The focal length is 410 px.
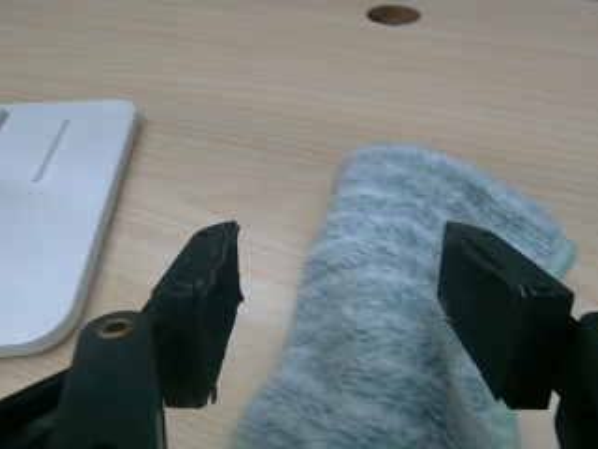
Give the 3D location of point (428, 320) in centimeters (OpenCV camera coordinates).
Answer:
(3.4, 2.5, 10.6)

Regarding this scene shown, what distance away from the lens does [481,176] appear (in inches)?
5.74

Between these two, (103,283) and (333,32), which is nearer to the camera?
(103,283)

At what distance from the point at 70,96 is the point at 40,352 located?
8.07 inches

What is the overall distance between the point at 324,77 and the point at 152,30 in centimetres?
17.9

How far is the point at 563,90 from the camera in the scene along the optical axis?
0.274m

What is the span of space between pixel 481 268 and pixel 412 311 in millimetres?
34

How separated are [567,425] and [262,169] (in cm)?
18.8

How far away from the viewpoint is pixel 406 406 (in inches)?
3.71

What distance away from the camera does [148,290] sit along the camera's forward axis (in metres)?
0.178

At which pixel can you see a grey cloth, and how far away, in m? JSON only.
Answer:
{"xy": [413, 281], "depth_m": 0.116}

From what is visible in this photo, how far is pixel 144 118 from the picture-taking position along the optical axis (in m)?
0.269

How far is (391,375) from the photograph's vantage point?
0.325 feet

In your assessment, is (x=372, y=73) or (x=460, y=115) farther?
(x=372, y=73)

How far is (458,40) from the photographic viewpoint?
0.330m

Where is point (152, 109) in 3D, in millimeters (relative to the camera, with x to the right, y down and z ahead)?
(-100, -78, 276)

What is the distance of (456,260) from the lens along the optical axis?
0.288 ft

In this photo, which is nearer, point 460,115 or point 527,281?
point 527,281
